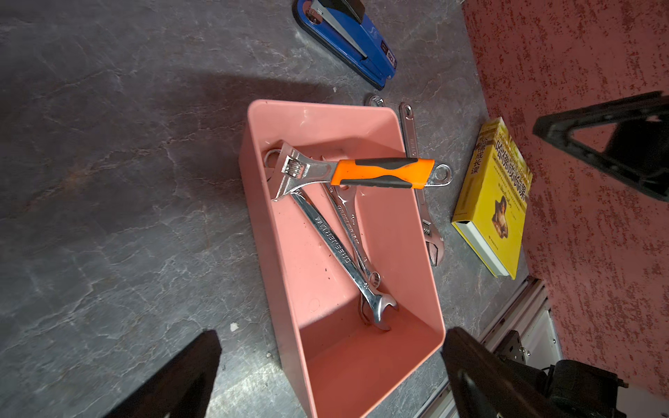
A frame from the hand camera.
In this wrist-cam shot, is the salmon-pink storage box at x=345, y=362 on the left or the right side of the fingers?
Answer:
right
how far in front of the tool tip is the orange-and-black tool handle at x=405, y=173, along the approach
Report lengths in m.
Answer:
approximately 0.157 metres
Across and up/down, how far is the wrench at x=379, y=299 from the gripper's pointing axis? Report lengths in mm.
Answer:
right 55 millimetres and down 123 millimetres
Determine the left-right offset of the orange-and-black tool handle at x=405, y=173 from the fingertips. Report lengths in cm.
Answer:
right 7.2 centimetres
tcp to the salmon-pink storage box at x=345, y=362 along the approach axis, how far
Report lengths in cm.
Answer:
approximately 8.3 centimetres
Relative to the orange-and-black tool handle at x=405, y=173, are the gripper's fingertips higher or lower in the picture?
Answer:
lower
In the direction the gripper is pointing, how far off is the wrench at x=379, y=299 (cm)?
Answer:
approximately 13.3 centimetres
